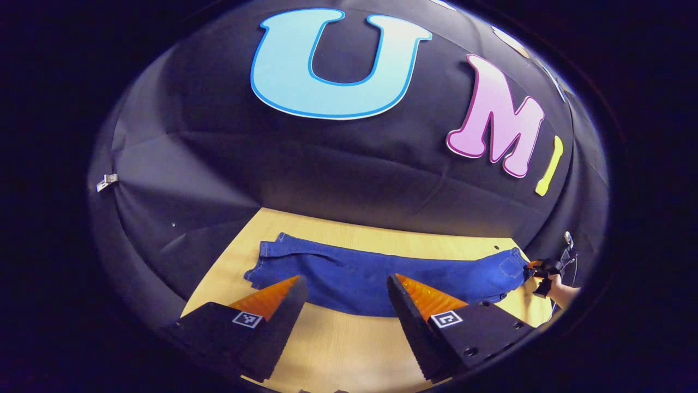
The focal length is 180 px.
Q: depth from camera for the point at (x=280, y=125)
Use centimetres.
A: Close to 28.9cm.
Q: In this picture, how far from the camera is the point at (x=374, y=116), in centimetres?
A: The point at (x=374, y=116) sits about 26.8cm away.
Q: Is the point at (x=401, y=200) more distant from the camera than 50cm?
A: No
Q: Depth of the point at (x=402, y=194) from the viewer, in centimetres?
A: Maybe 39.9cm.
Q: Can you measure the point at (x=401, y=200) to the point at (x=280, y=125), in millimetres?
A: Close to 333mm.
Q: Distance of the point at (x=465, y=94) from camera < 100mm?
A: No
